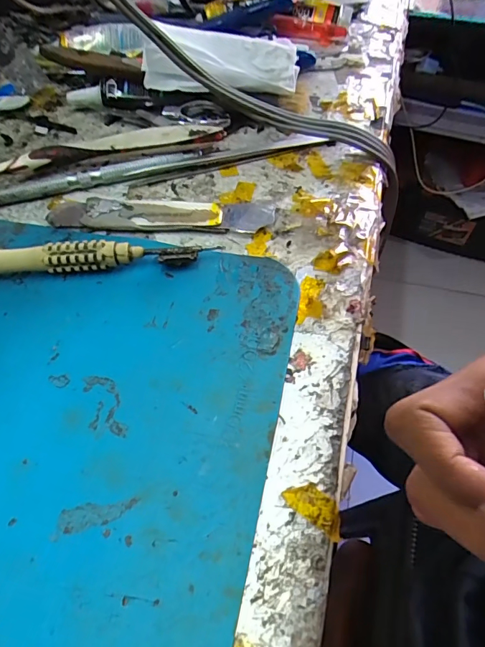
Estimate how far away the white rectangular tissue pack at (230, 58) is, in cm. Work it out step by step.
Edge pixels: (143, 54), (297, 76)
Physical size ≈ 9.6 cm
Size in the image = √((297 - 143)² + (76 - 54)²) = 156 px
Focal length ≈ 420 px
Depth = focal length · physical size / size in the image = 420 · 9.6 / 156 = 25.8 cm
